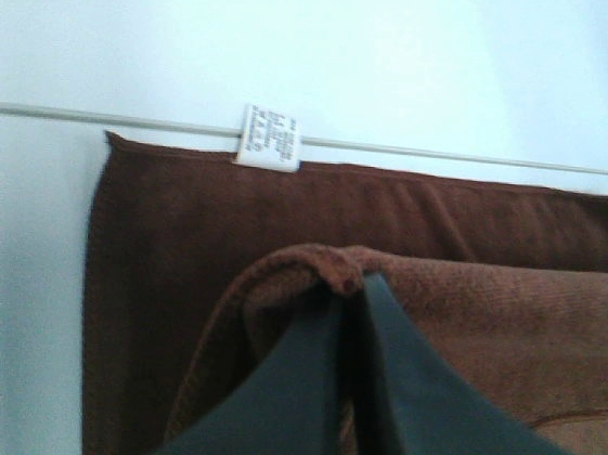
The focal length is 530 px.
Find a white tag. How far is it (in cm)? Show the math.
Location: (271, 140)
Edge pixels: (243, 134), (298, 145)
Apparent size = √((298 − 243)² + (145 − 134)²) = 56 px
True size ≈ 2.6 cm
Depth = focal length × true size / apparent size = 530 × 2.6 / 56 = 24.6 cm
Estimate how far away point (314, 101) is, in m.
0.263
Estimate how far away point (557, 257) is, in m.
0.323
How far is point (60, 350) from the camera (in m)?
0.174
